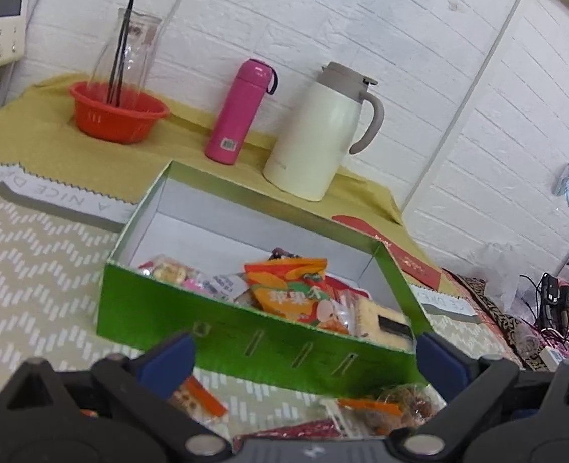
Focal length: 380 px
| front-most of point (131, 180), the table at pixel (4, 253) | The table at pixel (4, 253) |
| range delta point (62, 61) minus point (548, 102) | -8.7 inches |
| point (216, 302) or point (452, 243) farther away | Point (452, 243) |
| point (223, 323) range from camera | 9.4 inches |
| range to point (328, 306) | 11.1 inches |
